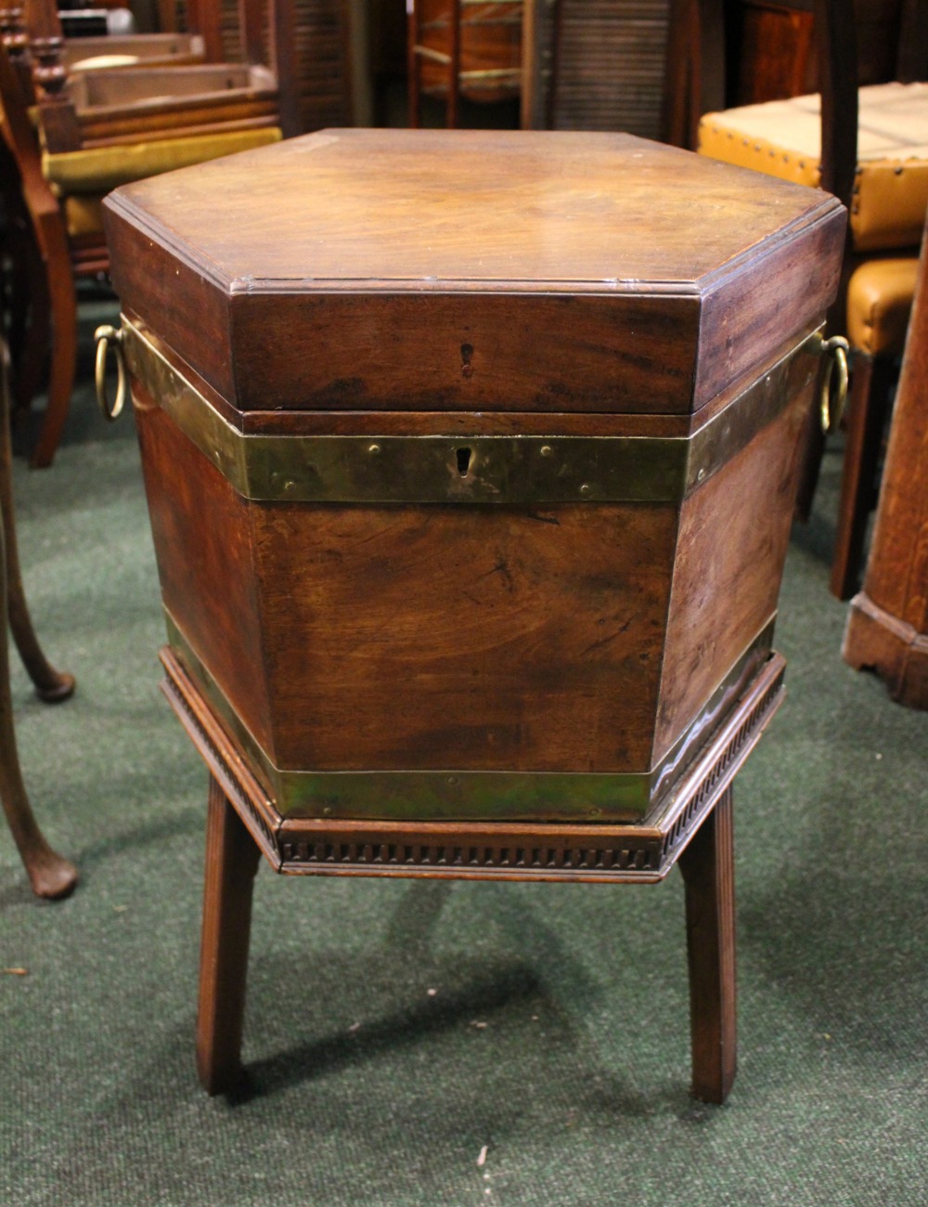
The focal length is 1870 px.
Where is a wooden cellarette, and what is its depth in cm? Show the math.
Pixel: (469, 507)
Opposite edges: (469, 131), (476, 876)
Apparent size = sqrt((476 - 469)^2 + (876 - 131)^2) = 745 px
Actual size ≈ 48.1 cm
Distance = focal length * actual size / apparent size = 1870 * 48.1 / 745 = 120.7 cm
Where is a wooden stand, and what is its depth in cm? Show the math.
Pixel: (476, 857)
Opposite edges: (205, 876), (731, 867)
Apparent size = sqrt((731 - 205)^2 + (876 - 867)^2) = 526 px
Actual size ≈ 37.7 cm
Distance = focal length * actual size / apparent size = 1870 * 37.7 / 526 = 134.0 cm
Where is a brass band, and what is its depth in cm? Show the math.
Pixel: (470, 457)
Opposite edges: (175, 422), (774, 418)
Apparent size = sqrt((774 - 175)^2 + (422 - 418)^2) = 599 px
Actual size ≈ 36.6 cm
Distance = focal length * actual size / apparent size = 1870 * 36.6 / 599 = 114.3 cm
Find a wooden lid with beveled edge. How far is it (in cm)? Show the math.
Pixel: (473, 274)
Opposite edges: (117, 268), (835, 274)
Apparent size = sqrt((835 - 117)^2 + (274 - 268)^2) = 718 px
Actual size ≈ 44.7 cm
Distance = focal length * actual size / apparent size = 1870 * 44.7 / 718 = 116.4 cm
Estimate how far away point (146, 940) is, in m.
1.657
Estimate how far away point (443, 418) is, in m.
1.128
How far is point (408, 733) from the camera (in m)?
1.225
